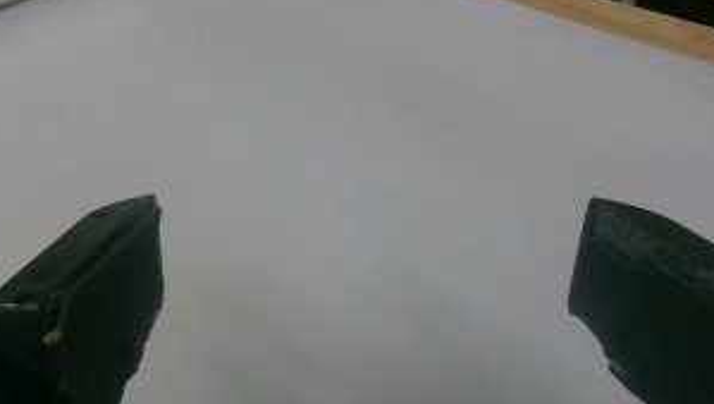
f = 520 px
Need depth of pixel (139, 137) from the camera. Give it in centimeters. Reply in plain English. I'd say 26.1 cm.
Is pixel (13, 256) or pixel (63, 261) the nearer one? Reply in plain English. It's pixel (63, 261).
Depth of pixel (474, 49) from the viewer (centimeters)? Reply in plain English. Depth: 33.9 cm.
